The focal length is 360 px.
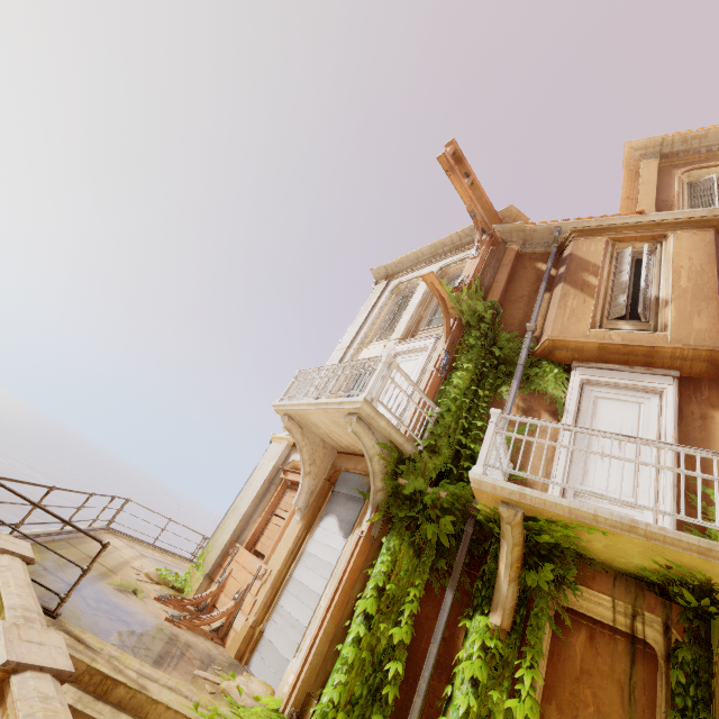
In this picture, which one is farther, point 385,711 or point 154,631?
point 154,631

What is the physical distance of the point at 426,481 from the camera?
6.57m

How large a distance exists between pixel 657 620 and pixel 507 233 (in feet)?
31.4

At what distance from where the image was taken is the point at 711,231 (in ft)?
26.0

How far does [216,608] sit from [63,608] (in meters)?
3.94

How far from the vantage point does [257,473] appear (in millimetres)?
10969

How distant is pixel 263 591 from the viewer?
775 cm

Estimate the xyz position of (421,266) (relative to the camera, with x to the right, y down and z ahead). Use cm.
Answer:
(239, -355, 1377)

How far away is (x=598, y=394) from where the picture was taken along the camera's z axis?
6.96m

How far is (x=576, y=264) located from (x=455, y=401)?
15.4 ft

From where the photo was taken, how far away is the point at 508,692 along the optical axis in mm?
4621

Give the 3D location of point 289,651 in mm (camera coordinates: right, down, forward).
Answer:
(-1281, 5319, 6559)

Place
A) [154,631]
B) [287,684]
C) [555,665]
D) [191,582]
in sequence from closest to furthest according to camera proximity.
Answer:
[555,665] → [287,684] → [154,631] → [191,582]

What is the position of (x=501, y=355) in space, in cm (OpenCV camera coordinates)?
(332, -9, 839)

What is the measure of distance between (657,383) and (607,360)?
3.06 feet

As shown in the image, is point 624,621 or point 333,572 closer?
point 624,621

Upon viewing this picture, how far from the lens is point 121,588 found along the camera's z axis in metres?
7.37

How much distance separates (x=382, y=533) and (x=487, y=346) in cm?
488

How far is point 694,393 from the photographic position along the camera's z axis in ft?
21.1

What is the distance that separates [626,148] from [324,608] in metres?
15.0

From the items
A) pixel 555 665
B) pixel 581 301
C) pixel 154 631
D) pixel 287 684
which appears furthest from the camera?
pixel 581 301

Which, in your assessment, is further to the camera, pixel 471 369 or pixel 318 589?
pixel 471 369

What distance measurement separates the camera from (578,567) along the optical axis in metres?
5.04
